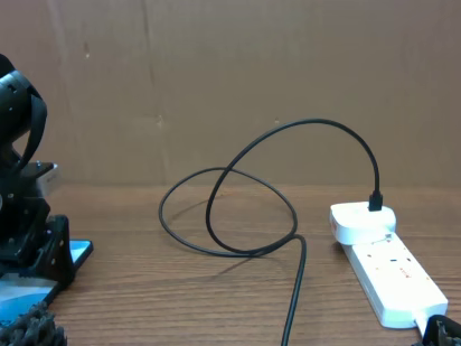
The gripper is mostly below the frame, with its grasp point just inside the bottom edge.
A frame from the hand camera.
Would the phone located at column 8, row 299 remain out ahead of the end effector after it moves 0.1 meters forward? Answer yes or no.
yes
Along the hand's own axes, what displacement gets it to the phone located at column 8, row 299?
left: 9.6 inches, down: 6.8 inches, forward: 8.5 inches
